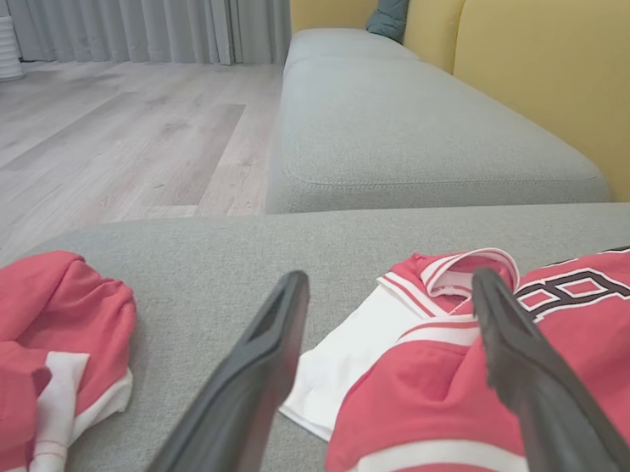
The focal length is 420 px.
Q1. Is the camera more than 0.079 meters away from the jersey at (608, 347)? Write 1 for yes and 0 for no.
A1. 1

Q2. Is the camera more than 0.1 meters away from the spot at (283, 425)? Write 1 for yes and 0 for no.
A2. 1

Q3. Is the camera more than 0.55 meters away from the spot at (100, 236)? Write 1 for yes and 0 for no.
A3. 0

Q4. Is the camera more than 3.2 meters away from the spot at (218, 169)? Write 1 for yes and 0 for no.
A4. 0

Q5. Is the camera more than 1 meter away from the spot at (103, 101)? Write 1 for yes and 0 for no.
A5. 1

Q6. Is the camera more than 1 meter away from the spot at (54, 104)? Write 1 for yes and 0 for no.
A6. 1

